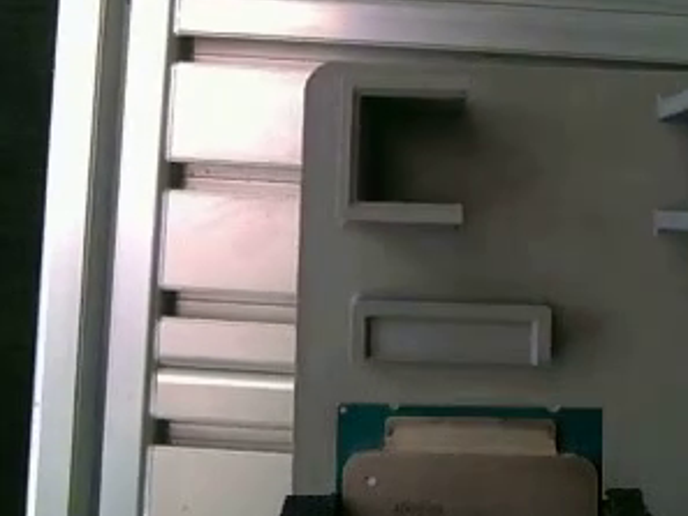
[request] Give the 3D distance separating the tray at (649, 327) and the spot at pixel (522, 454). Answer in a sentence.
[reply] The spot at pixel (522, 454) lies at a distance from the tray at (649, 327) of about 0.137 m.
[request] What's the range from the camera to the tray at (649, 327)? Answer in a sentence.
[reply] The camera depth at the tray at (649, 327) is 0.276 m.
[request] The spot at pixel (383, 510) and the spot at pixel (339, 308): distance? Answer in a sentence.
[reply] The straight-line distance between the spot at pixel (383, 510) and the spot at pixel (339, 308) is 0.130 m.
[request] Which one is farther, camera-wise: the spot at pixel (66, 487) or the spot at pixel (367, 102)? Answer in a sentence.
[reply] Between the spot at pixel (66, 487) and the spot at pixel (367, 102), the one lying at greater depth is the spot at pixel (66, 487).
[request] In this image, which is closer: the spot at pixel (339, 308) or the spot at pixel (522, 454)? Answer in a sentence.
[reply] Of the spot at pixel (339, 308) and the spot at pixel (522, 454), the shallower in depth is the spot at pixel (522, 454).
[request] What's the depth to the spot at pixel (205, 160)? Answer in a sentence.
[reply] Judging by eye, the spot at pixel (205, 160) is 0.290 m from the camera.
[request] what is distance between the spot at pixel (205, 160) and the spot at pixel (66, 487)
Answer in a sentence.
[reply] As the crow flies, the spot at pixel (205, 160) to the spot at pixel (66, 487) is 0.110 m.
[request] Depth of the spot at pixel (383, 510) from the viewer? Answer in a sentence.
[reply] Measured from the camera, the spot at pixel (383, 510) is 0.155 m away.
